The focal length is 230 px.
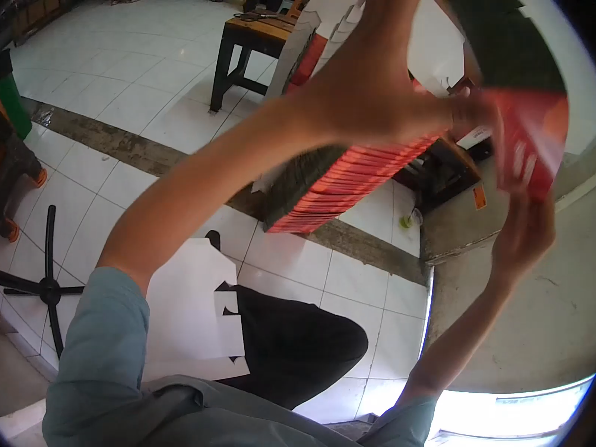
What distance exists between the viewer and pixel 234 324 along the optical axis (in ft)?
1.534

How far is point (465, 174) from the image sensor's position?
783 mm

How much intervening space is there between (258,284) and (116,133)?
32.43 inches

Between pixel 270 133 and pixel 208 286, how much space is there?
42.4 centimetres

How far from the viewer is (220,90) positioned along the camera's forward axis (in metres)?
0.786

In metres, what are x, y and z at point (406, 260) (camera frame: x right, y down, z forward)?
(0.522, 0.176, 0.996)

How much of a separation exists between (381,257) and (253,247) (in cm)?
55.2

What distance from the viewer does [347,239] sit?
0.893 meters

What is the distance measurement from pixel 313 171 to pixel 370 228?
607 millimetres

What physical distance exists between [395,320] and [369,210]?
498 mm

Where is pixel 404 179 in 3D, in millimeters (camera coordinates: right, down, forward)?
(593, -239, 1149)

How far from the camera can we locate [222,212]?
710 millimetres

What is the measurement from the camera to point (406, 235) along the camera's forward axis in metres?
1.045

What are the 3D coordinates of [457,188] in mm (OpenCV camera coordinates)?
(772, -164, 891)

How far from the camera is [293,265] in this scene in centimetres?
76.1

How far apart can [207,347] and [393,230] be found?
35.62 inches

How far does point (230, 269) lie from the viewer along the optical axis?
490mm

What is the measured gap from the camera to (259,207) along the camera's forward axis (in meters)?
0.765
